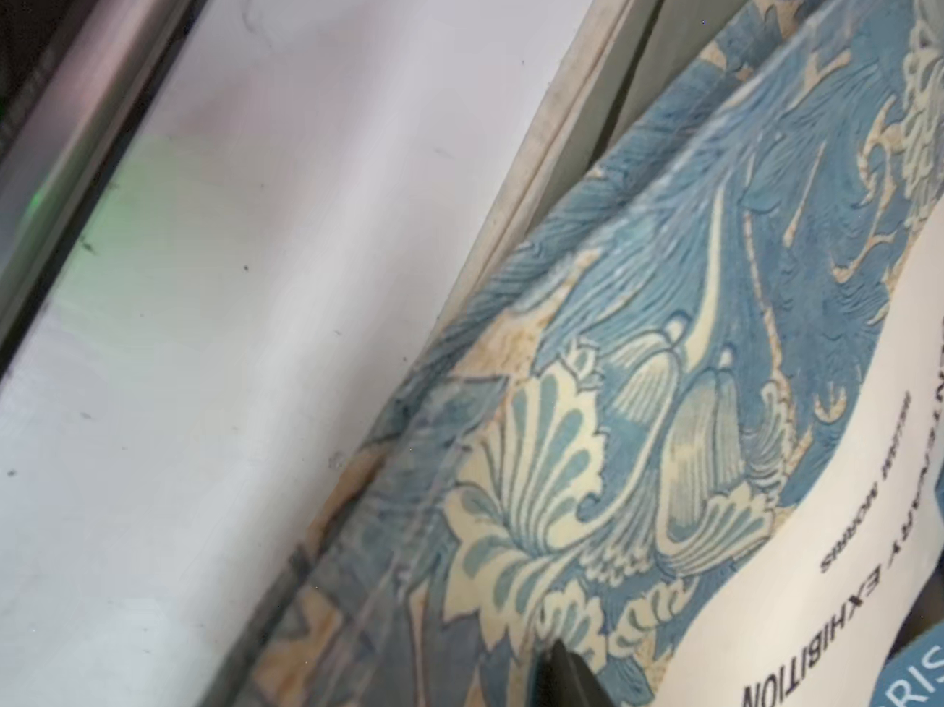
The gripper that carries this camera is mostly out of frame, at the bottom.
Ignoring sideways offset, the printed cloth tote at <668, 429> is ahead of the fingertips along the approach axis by 39 millimeters.
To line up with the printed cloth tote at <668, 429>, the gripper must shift right.
